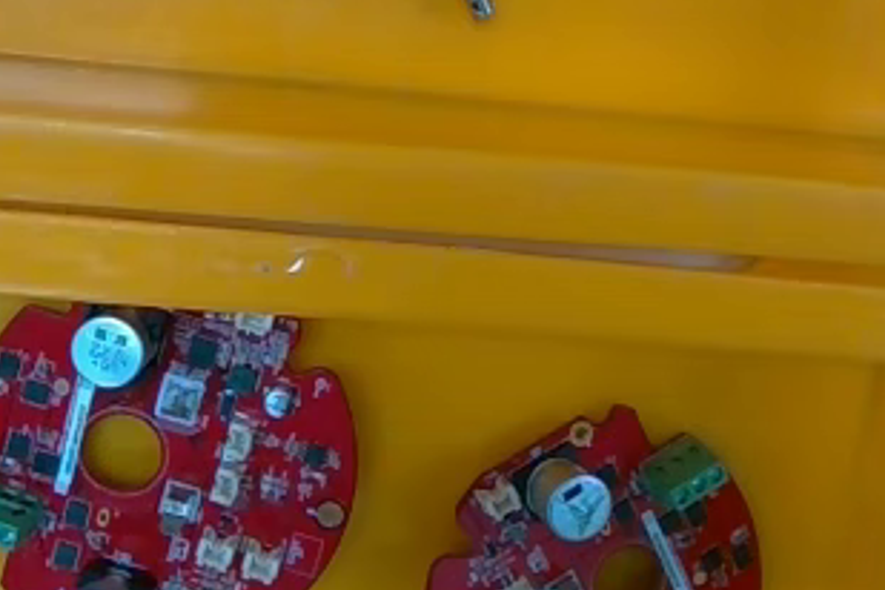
Quick check: width of the green terminal block located at [683, 471]? Use a full sentence. The breadth of the green terminal block located at [683, 471] is about 0.018 m.
Estimate depth: the green terminal block located at [683, 471]. Use a full sentence. The depth at the green terminal block located at [683, 471] is 0.276 m.
